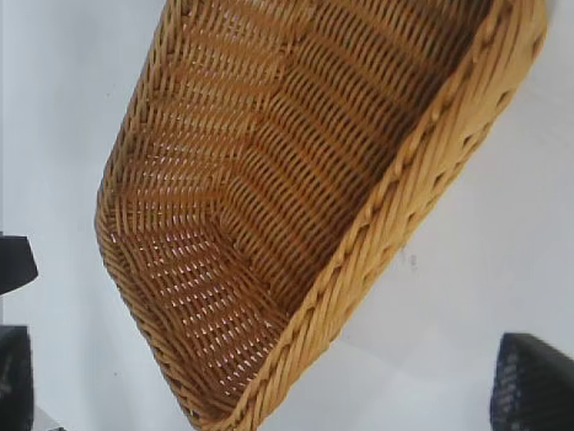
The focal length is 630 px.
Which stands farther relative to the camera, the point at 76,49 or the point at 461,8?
the point at 76,49

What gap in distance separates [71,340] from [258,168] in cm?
39.0

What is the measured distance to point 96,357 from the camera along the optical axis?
65.1 cm

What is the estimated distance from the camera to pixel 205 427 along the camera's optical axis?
325mm

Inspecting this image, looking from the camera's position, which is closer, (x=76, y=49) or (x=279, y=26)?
(x=279, y=26)

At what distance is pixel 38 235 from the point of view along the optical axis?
744mm

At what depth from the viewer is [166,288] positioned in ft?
1.33

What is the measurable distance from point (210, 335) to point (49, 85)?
43.6 centimetres

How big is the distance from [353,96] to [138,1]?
0.890ft

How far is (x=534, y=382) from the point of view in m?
0.11

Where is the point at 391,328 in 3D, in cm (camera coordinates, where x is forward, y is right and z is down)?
(36.3, 5.9, 6.5)

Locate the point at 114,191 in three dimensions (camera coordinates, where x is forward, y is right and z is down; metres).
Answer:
(0.405, -0.114, -0.016)

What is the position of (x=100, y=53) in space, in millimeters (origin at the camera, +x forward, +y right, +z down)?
(601, -184, -158)

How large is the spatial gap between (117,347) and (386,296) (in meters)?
0.35

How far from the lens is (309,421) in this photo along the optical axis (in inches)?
16.61

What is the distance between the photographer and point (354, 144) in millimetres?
367

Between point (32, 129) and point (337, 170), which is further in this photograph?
point (32, 129)

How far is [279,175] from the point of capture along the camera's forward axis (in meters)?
0.41

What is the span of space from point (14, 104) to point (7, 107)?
2.4 centimetres

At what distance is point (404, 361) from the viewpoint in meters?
0.36

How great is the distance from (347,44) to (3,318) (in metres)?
0.70
